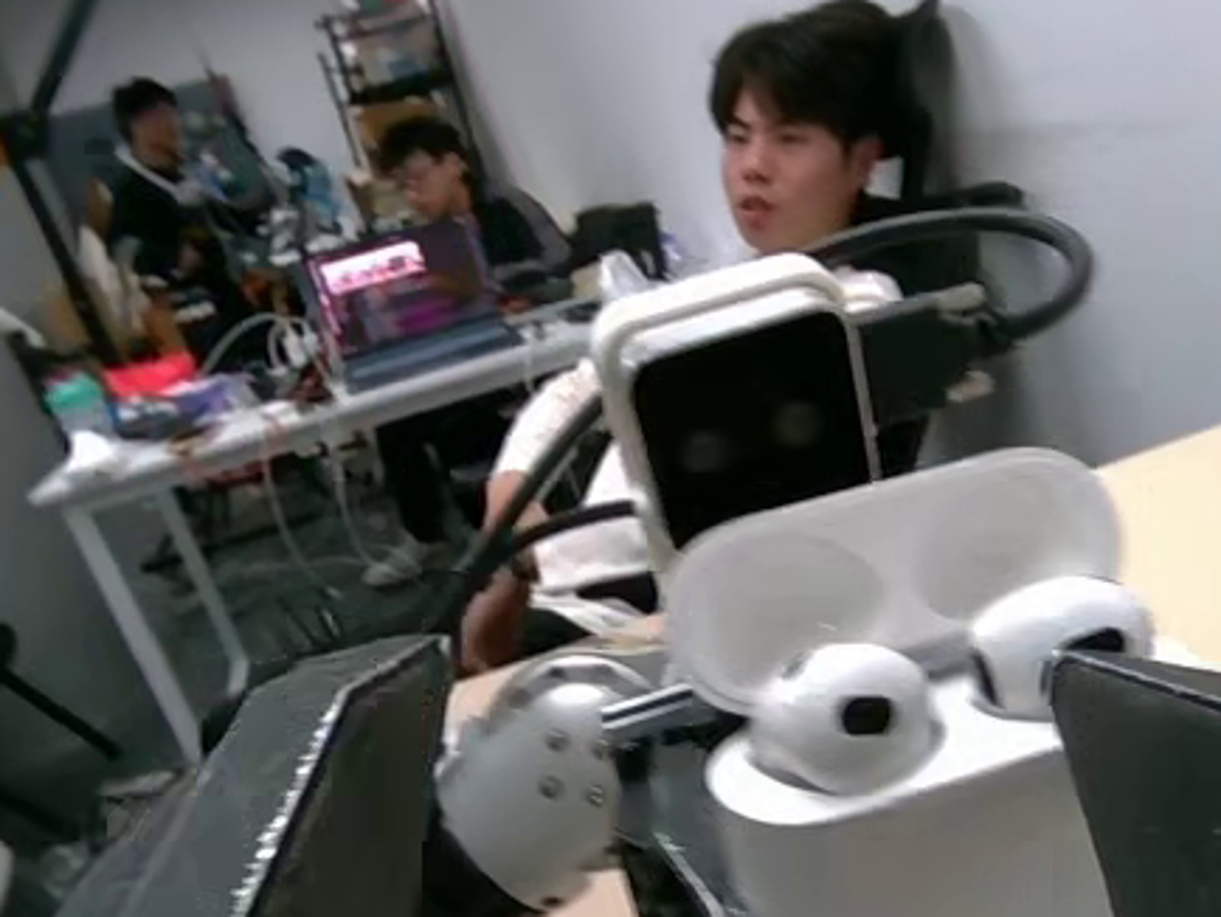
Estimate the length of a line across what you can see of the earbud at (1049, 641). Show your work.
True span ≈ 2.1 cm
Opposite edges: (979, 686), (1128, 592)
Span in the image = √((1128 − 979)² + (686 − 592)²) = 176 px
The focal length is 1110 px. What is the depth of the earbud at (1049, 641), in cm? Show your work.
Distance from the camera = focal length × true span ÷ span in the image = 1110 × 2.1 ÷ 176 = 13.2 cm
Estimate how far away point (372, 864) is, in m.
0.078
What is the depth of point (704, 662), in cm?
15.3
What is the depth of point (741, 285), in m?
0.190
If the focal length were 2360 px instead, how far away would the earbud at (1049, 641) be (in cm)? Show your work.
Distance from the camera = focal length × true span ÷ span in the image = 2360 × 2.1 ÷ 176 = 28.2 cm
